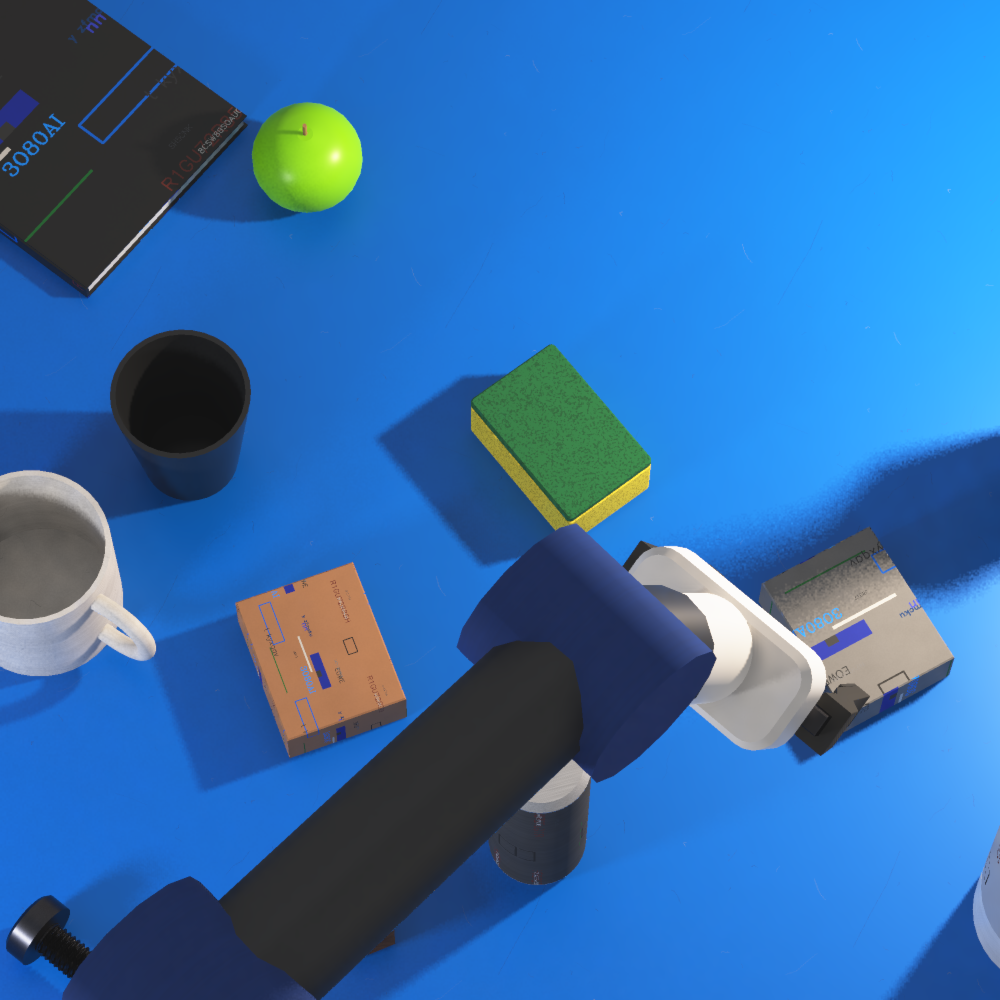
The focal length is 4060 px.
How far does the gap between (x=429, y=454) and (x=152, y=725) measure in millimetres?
222

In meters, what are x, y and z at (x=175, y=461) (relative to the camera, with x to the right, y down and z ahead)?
(-0.176, -0.021, 2.210)

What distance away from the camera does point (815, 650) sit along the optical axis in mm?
2225

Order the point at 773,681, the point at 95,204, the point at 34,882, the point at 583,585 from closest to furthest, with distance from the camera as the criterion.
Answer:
the point at 583,585, the point at 773,681, the point at 34,882, the point at 95,204

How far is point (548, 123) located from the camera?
238.2 cm

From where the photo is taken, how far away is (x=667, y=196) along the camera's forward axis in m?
2.36

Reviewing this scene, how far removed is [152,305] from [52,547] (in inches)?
6.29

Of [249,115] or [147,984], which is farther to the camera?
[249,115]

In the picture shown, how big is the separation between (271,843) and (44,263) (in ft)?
1.23

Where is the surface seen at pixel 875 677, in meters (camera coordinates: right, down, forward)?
(0.205, 0.097, 2.219)

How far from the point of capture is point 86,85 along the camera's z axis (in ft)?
7.79

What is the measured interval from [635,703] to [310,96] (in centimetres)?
85.2

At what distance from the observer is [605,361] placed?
7.623ft

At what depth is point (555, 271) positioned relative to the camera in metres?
2.35

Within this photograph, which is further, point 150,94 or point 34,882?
point 150,94

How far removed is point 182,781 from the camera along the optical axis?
2.23m

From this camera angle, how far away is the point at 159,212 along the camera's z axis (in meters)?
2.35
